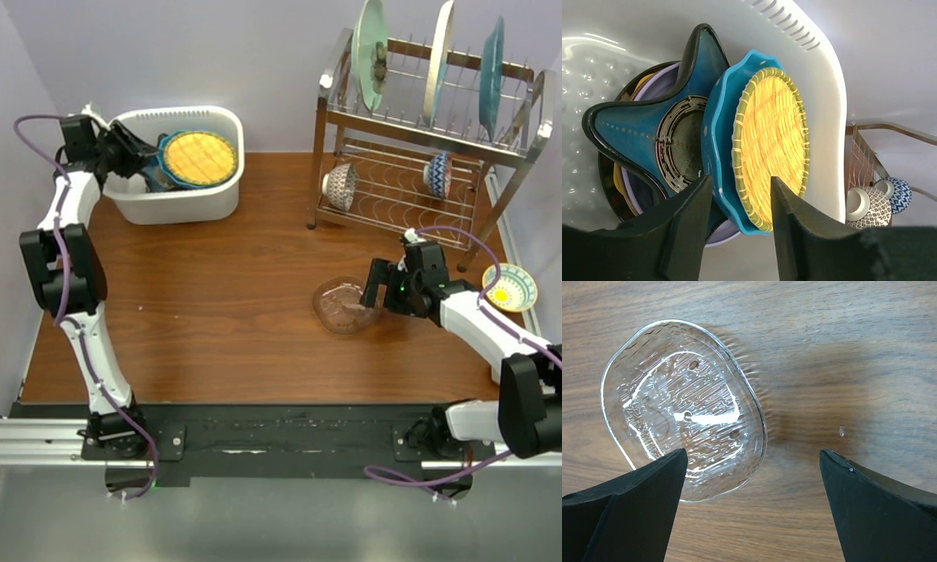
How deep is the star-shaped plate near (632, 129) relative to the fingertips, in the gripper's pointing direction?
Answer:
4.0 centimetres
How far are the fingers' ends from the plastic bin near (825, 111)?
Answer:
21.2 centimetres
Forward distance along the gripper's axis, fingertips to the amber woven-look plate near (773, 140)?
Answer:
9.5 centimetres
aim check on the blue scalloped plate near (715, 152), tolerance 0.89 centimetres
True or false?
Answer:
false
